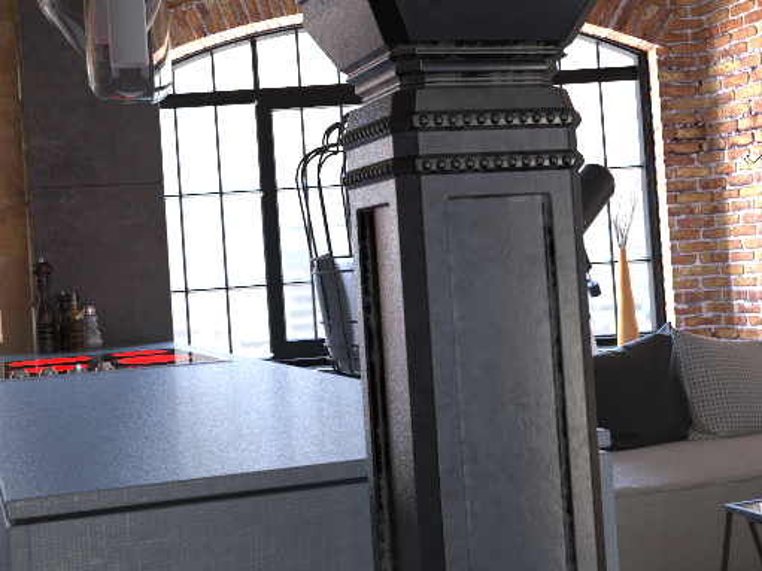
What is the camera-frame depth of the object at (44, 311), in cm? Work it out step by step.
Opposite edges: (40, 258), (46, 352)
True size parallel to the image plane ≈ 28.0 cm
Size in pixels = sqrt((46 - 40)^2 + (352 - 258)^2) = 94 px
Focal length ≈ 1320 px
Distance = focal length * true size / size in pixels = 1320 * 28.0 / 94 = 393.2 cm
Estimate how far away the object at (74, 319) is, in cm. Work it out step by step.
Opposite edges: (74, 286), (76, 351)
True size parallel to the image plane ≈ 19.2 cm
Size in pixels = sqrt((76 - 74)^2 + (351 - 286)^2) = 65 px
Distance = focal length * true size / size in pixels = 1320 * 19.2 / 65 = 389.9 cm
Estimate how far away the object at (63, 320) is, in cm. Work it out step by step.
Opposite edges: (62, 290), (62, 350)
True size parallel to the image plane ≈ 18.2 cm
Size in pixels = 350 - 290 = 60 px
Distance = focal length * true size / size in pixels = 1320 * 18.2 / 60 = 400.4 cm
